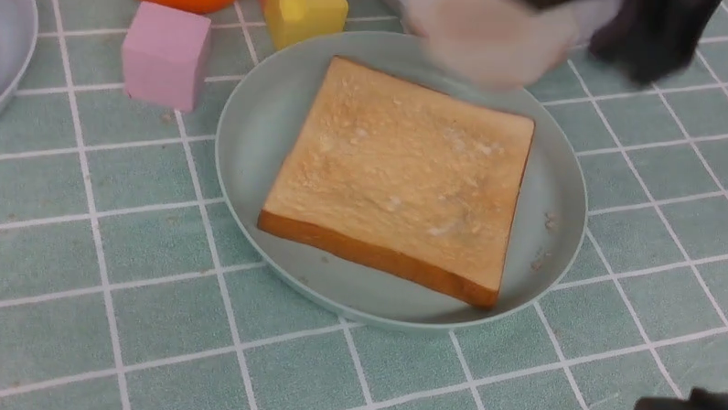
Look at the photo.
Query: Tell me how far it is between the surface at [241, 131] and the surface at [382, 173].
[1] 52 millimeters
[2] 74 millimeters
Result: 2
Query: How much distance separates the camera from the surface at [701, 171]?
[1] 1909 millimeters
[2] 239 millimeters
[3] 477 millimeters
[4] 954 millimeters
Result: 3
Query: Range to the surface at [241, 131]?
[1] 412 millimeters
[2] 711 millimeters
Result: 1
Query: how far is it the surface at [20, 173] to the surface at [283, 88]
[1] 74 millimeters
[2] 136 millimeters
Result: 2
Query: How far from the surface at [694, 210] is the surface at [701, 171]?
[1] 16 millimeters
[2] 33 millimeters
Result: 2
